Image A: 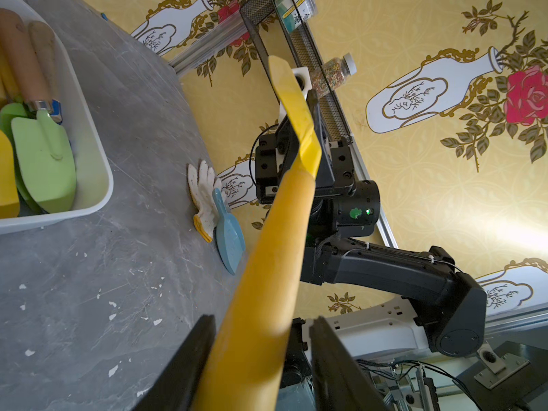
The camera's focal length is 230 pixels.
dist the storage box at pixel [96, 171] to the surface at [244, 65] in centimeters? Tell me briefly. Somewhere around 61 cm.
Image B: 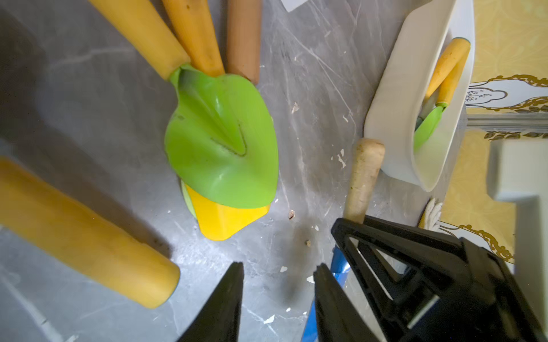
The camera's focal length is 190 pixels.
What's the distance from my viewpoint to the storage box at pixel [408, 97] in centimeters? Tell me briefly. Roughly 21 cm from the viewpoint.
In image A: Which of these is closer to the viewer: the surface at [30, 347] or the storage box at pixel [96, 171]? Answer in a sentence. That's the surface at [30, 347].
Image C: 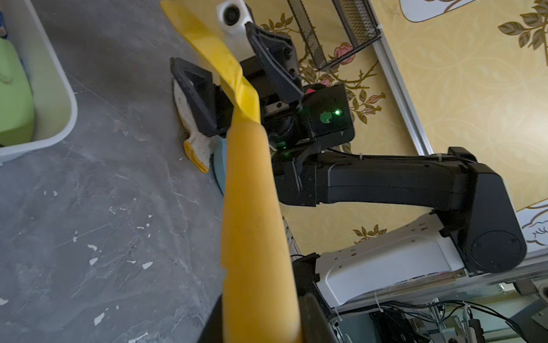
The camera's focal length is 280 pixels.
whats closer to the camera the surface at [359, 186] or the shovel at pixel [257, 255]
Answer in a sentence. The shovel at pixel [257, 255] is nearer the lens.
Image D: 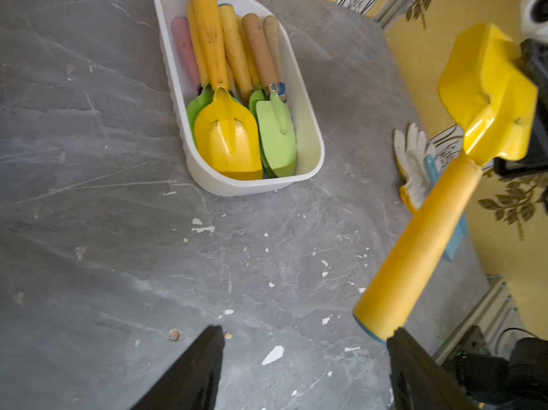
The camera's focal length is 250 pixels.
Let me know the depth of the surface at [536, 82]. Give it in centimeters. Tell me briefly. Depth: 13 cm.
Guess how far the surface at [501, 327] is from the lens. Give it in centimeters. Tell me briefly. Estimated at 49 cm.
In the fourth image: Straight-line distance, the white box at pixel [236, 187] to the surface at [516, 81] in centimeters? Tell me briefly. About 21 cm.
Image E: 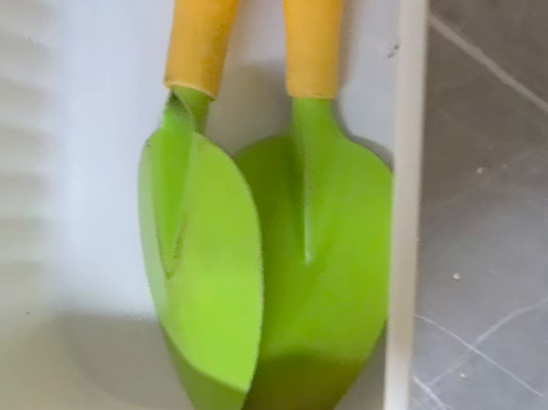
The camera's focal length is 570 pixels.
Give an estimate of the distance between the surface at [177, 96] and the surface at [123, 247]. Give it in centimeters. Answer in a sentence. It comes to 7 cm.
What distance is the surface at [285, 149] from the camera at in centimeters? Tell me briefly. Roughly 20 cm.
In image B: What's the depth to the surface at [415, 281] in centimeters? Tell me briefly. Estimated at 12 cm.
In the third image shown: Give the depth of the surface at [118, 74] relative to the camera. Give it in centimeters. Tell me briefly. Depth: 42 cm.
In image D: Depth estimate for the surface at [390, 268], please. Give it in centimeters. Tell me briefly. Around 13 cm.
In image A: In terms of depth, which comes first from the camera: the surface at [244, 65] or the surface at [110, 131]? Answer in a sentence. The surface at [110, 131] is in front.
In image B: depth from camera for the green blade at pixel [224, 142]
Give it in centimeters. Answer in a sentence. The green blade at pixel [224, 142] sits about 11 cm away.
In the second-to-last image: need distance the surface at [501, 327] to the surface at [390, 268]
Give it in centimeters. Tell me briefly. Straight line: 60 cm.
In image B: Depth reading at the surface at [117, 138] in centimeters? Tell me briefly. 11 cm.
